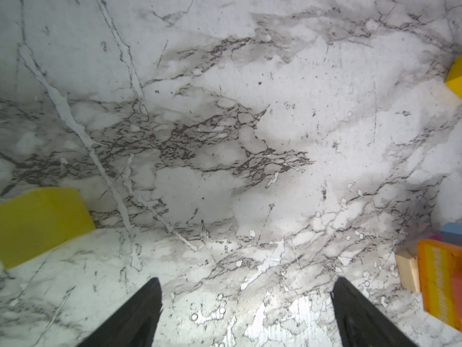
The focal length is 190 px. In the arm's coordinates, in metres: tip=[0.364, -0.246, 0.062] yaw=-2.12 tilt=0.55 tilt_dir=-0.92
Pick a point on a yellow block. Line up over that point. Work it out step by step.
Yellow block: pixel (35, 222)
Where the gripper would land: (227, 252)
Error right in the image ≈ -0.104 m
Error up in the image ≈ 0.030 m
Image right, in the arm's axes = (cos(yaw), sin(yaw)) = (cos(-2.12), sin(-2.12)) = (-0.522, -0.853)
Image up, in the arm's axes = (-sin(yaw), cos(yaw)) = (0.853, -0.522)
Move = error right × image right + error up × image up = -0.104 × (-0.522, -0.853) + 0.030 × (0.853, -0.522) = (0.080, 0.073) m
Target = tip + move = (0.364, -0.246) + (0.080, 0.073) = (0.444, -0.173) m
Length of the move = √(0.080² + 0.073²) = 0.108 m
Lined up before the move (within 0.02 m)? 0.108 ≥ 0.02, so no
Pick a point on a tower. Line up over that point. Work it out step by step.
Tower: pixel (455, 271)
Where the gripper would land: (227, 252)
Error right in the image ≈ 0.164 m
Error up in the image ≈ -0.012 m
Image right, in the arm's axes = (cos(yaw), sin(yaw)) = (cos(-2.12), sin(-2.12)) = (-0.522, -0.853)
Image up, in the arm's axes = (-sin(yaw), cos(yaw)) = (0.853, -0.522)
Move = error right × image right + error up × image up = 0.164 × (-0.522, -0.853) + (-0.012) × (0.853, -0.522) = (-0.096, -0.134) m
Target = tip + move = (0.364, -0.246) + (-0.096, -0.134) = (0.268, -0.380) m
Length of the move = √((-0.096)² + (-0.134)²) = 0.165 m
Lined up before the move (within 0.02 m)? 0.165 ≥ 0.02, so no
